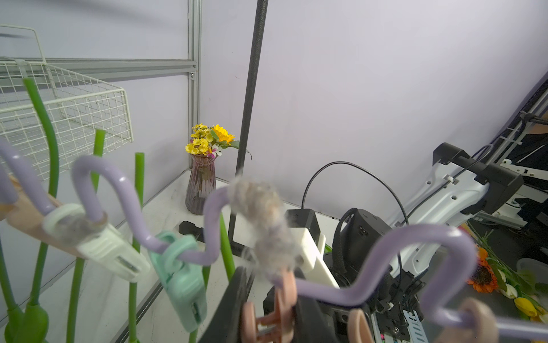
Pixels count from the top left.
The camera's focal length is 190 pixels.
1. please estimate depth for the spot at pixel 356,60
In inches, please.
22.9 inches.
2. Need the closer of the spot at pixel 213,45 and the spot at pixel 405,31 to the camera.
The spot at pixel 405,31.
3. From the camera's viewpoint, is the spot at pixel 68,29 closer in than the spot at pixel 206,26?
Yes.
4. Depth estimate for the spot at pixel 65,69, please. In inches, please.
11.9 inches.
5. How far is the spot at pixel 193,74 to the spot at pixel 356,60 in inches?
21.6 inches.
